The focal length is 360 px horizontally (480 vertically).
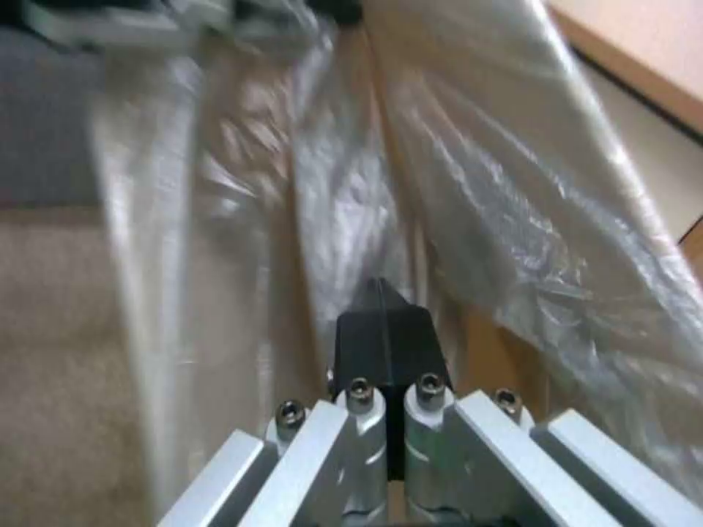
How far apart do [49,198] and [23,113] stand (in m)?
0.094

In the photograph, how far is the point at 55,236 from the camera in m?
0.496

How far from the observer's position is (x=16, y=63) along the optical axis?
1.322 ft

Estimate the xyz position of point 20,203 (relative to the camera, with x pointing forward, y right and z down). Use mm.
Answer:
(478, -450, -63)

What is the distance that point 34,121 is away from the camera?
438 mm

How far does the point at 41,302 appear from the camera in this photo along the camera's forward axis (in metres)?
0.450

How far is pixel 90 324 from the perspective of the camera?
45.8cm

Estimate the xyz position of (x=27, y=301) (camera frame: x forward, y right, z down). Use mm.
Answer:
(445, -411, 34)

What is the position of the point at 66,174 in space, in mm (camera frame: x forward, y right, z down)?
(484, -394, -93)

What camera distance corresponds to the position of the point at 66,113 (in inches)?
17.65

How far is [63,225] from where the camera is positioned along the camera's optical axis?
508 millimetres

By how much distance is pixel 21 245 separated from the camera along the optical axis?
47.3cm

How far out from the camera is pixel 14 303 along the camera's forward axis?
43.9cm
